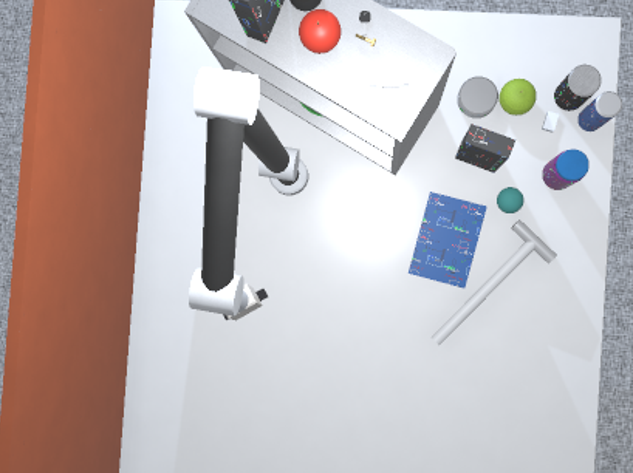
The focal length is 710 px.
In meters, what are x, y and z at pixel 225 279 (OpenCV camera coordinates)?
(-0.139, 0.065, 1.083)

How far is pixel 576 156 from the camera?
1434 millimetres

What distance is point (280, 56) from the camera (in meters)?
1.26

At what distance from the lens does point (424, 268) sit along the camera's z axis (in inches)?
61.19

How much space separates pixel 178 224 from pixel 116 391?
1.288ft

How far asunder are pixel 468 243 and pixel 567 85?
0.38 metres

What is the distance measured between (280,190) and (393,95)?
0.42m

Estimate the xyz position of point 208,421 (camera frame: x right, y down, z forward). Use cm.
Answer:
(-24.2, 41.3, 158.0)

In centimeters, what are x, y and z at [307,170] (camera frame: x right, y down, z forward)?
(-2.0, -14.4, 157.4)

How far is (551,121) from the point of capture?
1555 mm

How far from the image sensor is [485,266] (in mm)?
1556

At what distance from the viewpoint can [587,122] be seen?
4.961 feet

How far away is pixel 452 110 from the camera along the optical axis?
1.59 m

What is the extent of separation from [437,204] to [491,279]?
19.9cm

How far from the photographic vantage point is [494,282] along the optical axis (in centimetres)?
152.7

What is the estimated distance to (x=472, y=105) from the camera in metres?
1.55
